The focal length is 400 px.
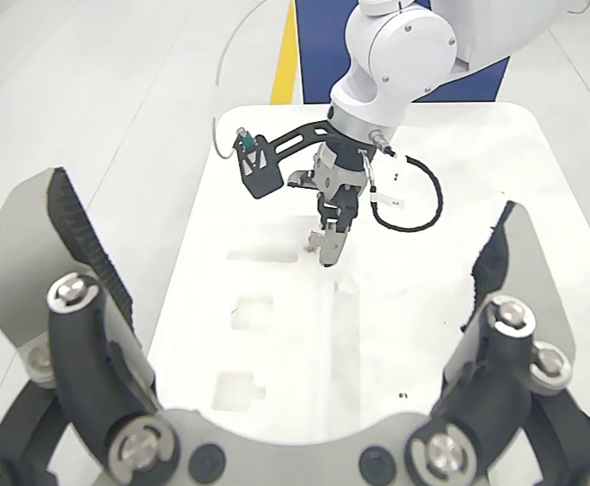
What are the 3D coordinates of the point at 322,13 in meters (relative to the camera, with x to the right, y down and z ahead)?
(0.051, -0.422, 0.685)

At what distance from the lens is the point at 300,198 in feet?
2.073

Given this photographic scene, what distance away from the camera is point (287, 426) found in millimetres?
428

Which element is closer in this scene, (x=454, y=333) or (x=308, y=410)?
(x=308, y=410)

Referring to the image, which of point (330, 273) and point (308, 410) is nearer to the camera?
point (308, 410)

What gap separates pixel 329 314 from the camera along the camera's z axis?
497mm

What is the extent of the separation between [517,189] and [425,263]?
209 millimetres

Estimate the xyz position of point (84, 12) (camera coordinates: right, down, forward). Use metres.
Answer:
(-1.316, -1.424, 2.268)

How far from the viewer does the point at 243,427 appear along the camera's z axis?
1.411ft

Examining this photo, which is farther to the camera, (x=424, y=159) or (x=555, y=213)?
(x=424, y=159)

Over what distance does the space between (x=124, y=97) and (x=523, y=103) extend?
177.4 cm

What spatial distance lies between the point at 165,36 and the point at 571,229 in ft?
7.020

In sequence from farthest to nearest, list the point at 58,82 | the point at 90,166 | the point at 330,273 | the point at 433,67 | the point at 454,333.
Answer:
the point at 58,82 > the point at 90,166 > the point at 330,273 > the point at 454,333 > the point at 433,67

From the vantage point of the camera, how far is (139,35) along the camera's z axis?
6.762ft

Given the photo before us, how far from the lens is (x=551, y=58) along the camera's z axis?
1.753m

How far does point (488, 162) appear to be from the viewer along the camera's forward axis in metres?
0.646

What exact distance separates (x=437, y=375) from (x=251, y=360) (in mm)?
210

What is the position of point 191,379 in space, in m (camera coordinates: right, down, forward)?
(-0.113, 0.148, 0.461)

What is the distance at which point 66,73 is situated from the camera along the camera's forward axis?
1918 millimetres

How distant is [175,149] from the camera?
157.2cm

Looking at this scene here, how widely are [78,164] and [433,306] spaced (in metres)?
1.521

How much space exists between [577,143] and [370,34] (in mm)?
1545

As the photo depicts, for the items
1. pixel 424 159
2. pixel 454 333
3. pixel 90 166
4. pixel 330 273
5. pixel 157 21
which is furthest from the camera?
pixel 157 21
